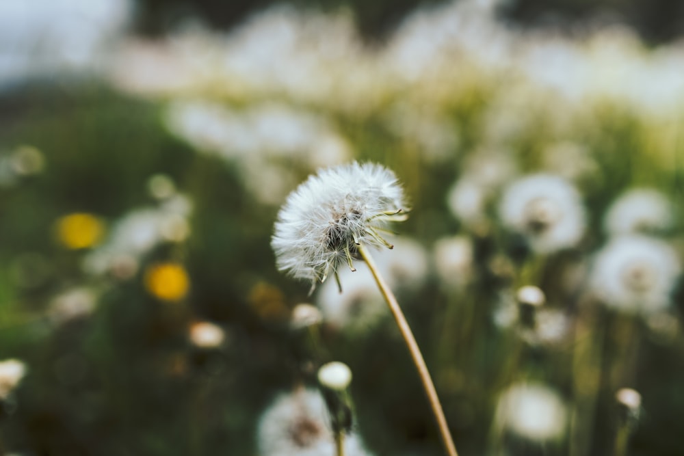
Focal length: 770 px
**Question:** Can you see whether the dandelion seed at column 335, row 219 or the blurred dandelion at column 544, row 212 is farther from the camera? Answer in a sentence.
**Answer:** My answer is the blurred dandelion.

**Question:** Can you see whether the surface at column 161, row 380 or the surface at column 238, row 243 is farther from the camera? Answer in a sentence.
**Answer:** My answer is the surface at column 238, row 243.

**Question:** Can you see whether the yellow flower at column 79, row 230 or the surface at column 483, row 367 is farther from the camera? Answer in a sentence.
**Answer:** My answer is the yellow flower at column 79, row 230.

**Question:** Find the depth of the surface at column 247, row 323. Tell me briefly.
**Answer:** 0.472 metres.

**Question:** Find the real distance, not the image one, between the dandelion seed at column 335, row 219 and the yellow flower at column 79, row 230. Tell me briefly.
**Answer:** roughly 0.355 metres

